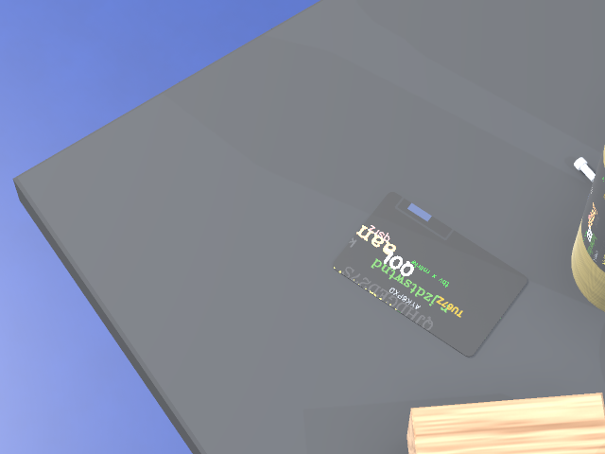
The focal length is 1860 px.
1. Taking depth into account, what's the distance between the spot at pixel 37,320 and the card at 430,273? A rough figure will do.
32 inches.
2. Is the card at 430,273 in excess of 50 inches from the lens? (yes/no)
No.
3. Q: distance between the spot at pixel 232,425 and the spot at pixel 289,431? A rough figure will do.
1 inch.
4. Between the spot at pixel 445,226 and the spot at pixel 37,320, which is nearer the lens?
The spot at pixel 445,226.
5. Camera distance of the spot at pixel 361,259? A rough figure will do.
37 inches.
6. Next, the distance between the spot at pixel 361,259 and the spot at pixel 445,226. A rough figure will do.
2 inches.
